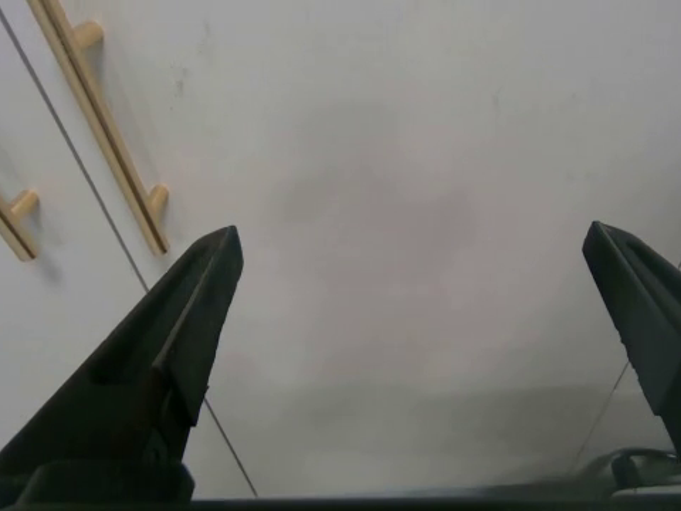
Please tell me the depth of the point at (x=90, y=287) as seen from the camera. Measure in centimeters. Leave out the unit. 31.7
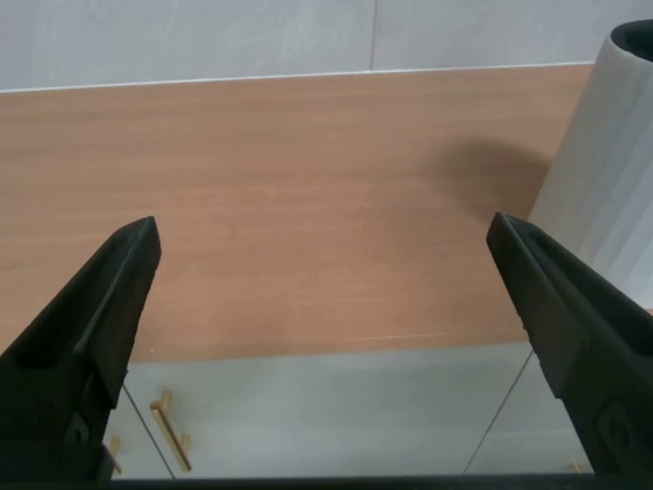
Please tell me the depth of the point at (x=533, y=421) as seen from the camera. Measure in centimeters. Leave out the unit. 54.3
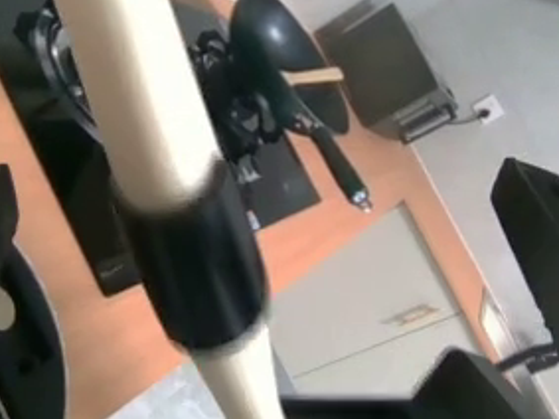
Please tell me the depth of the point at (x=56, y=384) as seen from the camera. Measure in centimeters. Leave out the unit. 24.4
